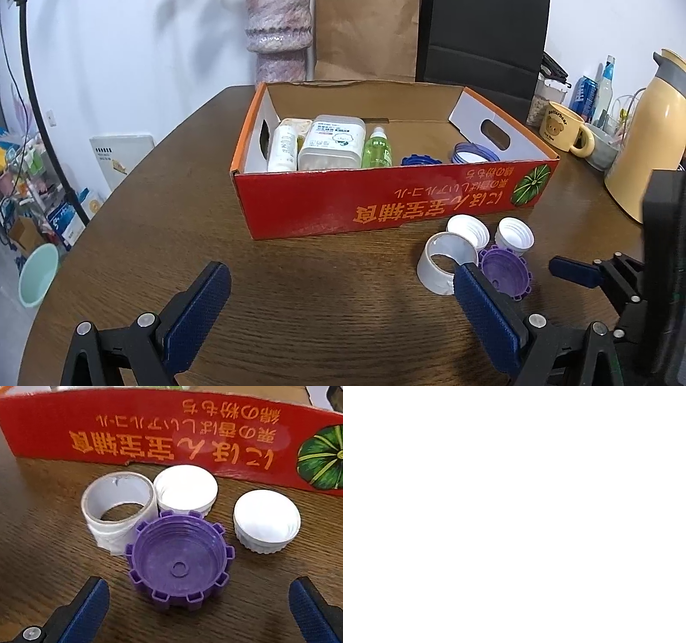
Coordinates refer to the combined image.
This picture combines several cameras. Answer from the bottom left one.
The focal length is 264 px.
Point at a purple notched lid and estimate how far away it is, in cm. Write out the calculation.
Location: (178, 560)
Opposite edges: (126, 558), (231, 562)
Size in pixels = √((231 − 126)² + (562 − 558)²) = 105 px
Physical size ≈ 5.1 cm
Depth = focal length × physical size / size in pixels = 264 × 5.1 / 105 = 12.8 cm
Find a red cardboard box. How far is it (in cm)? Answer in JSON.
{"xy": [186, 439], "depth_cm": 17.0}
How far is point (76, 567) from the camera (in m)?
0.141
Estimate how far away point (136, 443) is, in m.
0.180
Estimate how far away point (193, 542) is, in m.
0.140
